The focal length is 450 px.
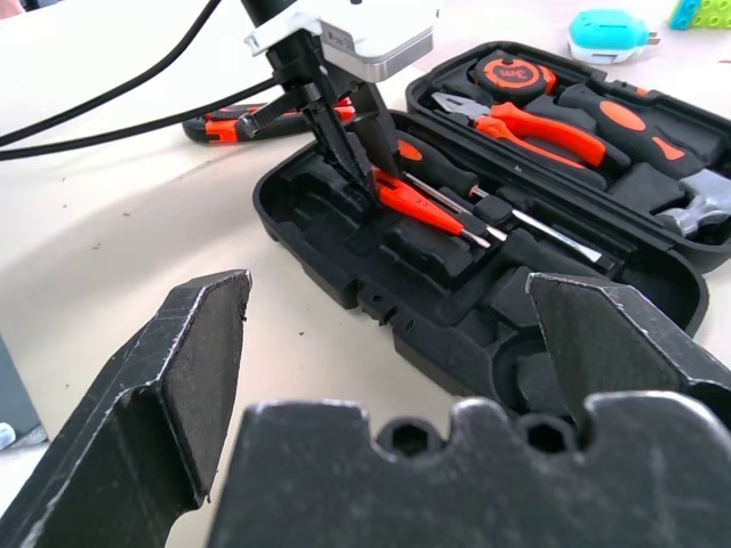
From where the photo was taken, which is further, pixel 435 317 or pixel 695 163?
pixel 695 163

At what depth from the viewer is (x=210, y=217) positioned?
0.308 meters

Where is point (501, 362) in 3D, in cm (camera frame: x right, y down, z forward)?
(6.7, 4.2, 21.9)

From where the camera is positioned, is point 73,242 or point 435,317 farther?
point 73,242

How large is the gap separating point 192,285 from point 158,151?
12.87 inches

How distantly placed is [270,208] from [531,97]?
0.223 metres

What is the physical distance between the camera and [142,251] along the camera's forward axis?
0.957ft

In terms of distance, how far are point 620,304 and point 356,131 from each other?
23.1cm

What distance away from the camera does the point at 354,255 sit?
274 mm

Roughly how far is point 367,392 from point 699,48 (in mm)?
467

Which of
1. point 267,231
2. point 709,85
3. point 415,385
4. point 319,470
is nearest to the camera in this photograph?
point 319,470

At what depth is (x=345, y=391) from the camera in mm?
229

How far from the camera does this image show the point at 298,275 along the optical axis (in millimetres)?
274

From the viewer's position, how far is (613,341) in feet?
0.231

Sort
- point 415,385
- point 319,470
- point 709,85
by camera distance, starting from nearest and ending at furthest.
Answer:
point 319,470 < point 415,385 < point 709,85

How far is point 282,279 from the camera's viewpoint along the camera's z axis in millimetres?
273

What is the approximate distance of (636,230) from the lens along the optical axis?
25.5 centimetres

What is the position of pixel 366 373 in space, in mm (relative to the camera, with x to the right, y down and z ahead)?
(1, 51, 235)

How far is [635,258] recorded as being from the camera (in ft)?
0.830

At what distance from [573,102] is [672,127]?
0.225 feet

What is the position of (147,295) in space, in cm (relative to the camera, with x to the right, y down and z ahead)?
(-13.2, 1.2, 27.0)

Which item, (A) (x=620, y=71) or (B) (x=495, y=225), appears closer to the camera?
(B) (x=495, y=225)

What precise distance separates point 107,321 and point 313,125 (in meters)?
0.167
